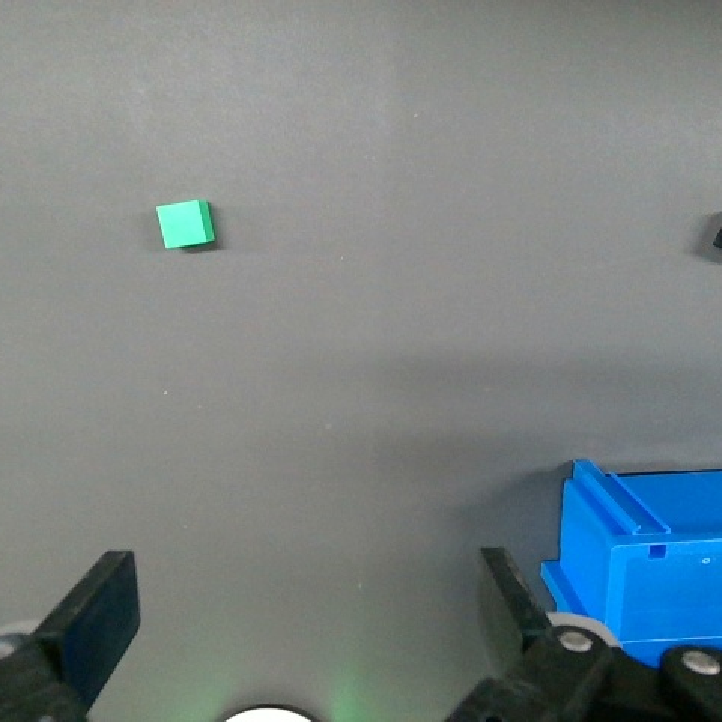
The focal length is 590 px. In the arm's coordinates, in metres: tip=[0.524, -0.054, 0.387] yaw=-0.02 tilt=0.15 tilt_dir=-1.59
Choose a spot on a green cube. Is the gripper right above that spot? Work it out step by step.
Green cube: at (184, 226)
Going straight down, the gripper lands at: (334, 334)
Error right in the picture: about -0.123 m
Error up in the picture: about 0.102 m
Picture right, in the arm's axes = (cos(yaw), sin(yaw)) = (cos(-0.02), sin(-0.02)) = (1.000, -0.020)
Picture up, in the arm's axes = (-sin(yaw), cos(yaw)) = (0.020, 1.000)
Move = error right * picture right + error up * picture up = -0.123 * (1.000, -0.020) + 0.102 * (0.020, 1.000) = (-0.121, 0.104) m
Goal = tip + move = (0.524, -0.054) + (-0.121, 0.104) = (0.403, 0.050) m
Distance to move = sqrt((-0.121)^2 + 0.104^2) = 0.160 m
Lined up (within 0.02 m)? 0.160 >= 0.02, so no
